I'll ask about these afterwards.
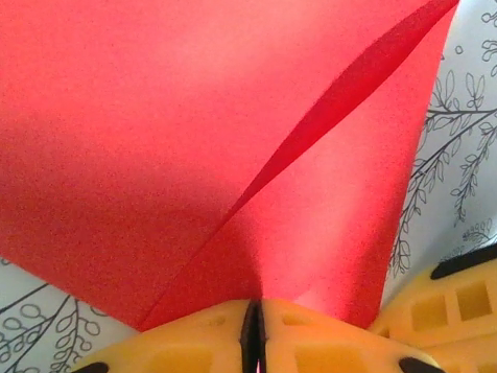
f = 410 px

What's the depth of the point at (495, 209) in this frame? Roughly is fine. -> 14 cm.
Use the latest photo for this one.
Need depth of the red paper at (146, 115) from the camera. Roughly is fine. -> 7 cm.
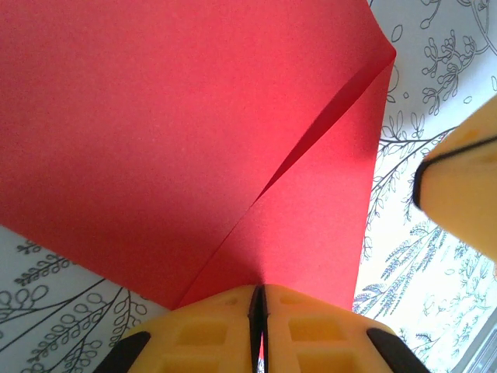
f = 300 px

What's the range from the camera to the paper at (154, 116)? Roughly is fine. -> 6 cm.
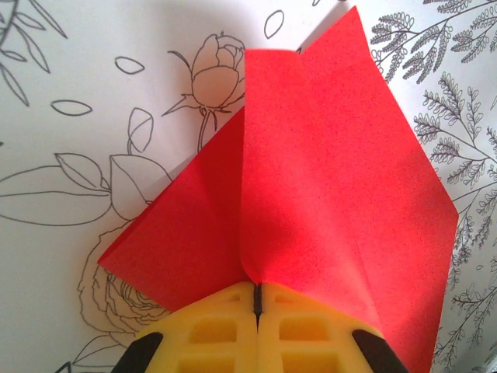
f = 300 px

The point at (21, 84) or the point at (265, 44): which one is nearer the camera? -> The point at (21, 84).
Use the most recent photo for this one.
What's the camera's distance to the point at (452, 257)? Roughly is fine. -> 14 cm.
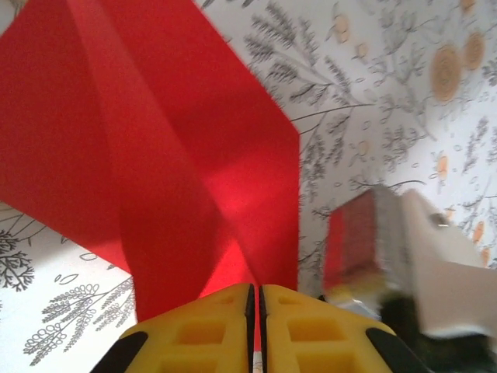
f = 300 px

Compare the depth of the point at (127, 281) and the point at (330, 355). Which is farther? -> The point at (127, 281).
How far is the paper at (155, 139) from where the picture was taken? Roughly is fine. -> 12 cm.
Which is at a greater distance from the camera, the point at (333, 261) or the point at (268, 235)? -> The point at (268, 235).
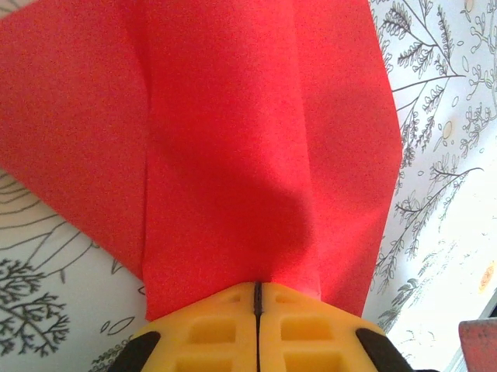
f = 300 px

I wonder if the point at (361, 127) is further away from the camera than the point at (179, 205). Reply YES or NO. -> YES.
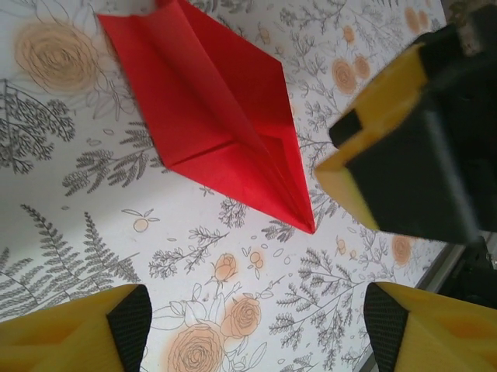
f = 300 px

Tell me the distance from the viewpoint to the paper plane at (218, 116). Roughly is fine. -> 21 cm.
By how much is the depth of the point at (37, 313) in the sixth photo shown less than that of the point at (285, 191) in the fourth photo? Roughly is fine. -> 8 cm.
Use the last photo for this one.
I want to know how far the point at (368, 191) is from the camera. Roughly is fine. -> 12 cm.
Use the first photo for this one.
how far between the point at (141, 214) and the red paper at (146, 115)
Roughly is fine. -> 2 cm.
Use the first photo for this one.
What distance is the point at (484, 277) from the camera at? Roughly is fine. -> 10 cm.
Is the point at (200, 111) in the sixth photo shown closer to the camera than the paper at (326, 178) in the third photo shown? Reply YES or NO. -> NO.
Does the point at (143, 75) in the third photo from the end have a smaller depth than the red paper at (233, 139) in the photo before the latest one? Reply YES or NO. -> NO.
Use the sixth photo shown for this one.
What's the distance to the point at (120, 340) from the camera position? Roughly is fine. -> 7 cm.
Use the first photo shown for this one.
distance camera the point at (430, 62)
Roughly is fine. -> 10 cm.
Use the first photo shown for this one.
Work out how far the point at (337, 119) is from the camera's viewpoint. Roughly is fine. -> 9 cm.
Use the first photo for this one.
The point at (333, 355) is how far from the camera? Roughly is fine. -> 7 cm.
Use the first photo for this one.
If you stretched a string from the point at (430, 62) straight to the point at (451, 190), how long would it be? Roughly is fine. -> 4 cm.
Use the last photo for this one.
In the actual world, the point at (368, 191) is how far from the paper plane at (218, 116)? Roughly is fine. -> 12 cm.
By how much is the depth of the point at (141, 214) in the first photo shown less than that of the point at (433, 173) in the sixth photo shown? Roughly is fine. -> 3 cm.
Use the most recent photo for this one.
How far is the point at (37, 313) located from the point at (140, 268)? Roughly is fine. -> 11 cm.
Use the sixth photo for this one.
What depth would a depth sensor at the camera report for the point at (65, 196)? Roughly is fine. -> 16 cm.
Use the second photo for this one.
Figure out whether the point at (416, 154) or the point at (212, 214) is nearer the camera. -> The point at (212, 214).
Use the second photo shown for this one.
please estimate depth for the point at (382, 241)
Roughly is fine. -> 12 cm.
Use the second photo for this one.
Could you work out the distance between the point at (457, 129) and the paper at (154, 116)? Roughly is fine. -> 8 cm.
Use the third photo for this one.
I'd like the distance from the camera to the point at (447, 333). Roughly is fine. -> 15 cm.
